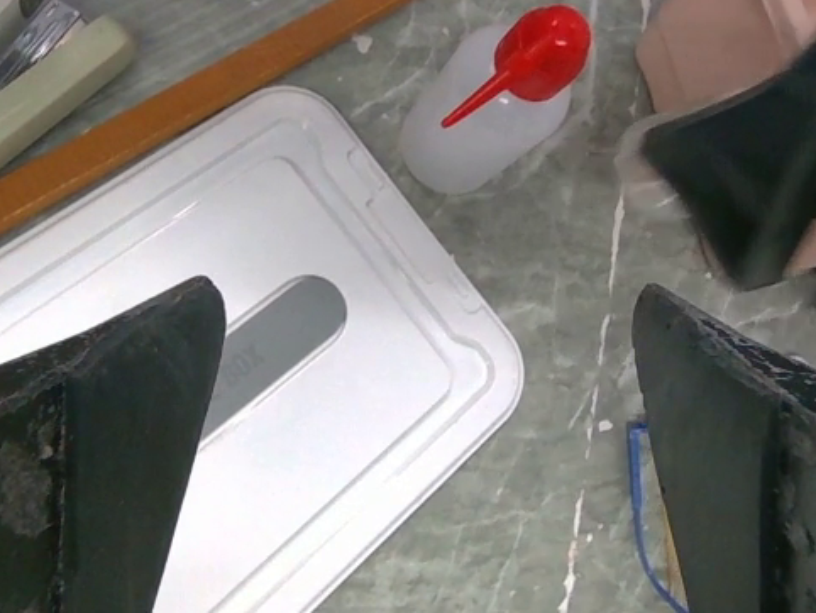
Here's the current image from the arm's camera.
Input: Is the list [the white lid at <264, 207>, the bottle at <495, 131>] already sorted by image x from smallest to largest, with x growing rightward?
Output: yes
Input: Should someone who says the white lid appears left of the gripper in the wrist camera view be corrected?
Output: no
